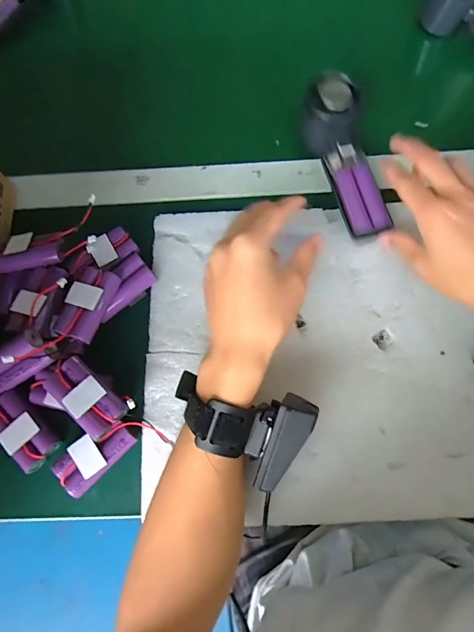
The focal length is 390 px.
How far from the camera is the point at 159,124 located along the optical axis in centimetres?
62.5

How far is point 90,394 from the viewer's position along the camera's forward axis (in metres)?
0.317

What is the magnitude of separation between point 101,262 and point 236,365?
18.6 cm

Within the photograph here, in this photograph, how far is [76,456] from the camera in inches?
12.70

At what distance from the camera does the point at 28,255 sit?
34.8cm

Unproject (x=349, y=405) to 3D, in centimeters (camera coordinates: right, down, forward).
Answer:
(9.6, 7.7, 33.7)

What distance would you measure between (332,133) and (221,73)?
1.082 feet

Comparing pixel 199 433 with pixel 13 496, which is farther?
pixel 13 496

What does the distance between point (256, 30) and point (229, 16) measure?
4.6 centimetres

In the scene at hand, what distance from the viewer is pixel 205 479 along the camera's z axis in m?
0.264

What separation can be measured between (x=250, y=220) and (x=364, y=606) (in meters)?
0.291

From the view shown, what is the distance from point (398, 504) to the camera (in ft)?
1.007

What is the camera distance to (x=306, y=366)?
34.7 cm

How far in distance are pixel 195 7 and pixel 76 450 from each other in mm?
633

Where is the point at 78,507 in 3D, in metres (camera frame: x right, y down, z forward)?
(-0.134, 0.161, 0.330)

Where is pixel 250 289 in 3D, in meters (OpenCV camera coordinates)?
(0.009, -0.018, 0.271)

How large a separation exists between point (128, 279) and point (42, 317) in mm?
80

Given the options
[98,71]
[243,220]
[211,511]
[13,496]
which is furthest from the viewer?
[98,71]

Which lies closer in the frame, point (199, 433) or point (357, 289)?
point (199, 433)

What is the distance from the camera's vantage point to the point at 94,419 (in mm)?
319

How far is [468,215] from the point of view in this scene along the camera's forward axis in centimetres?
29.0

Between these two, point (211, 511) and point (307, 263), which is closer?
point (211, 511)

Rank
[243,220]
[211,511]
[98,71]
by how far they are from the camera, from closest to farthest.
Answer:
[211,511] < [243,220] < [98,71]
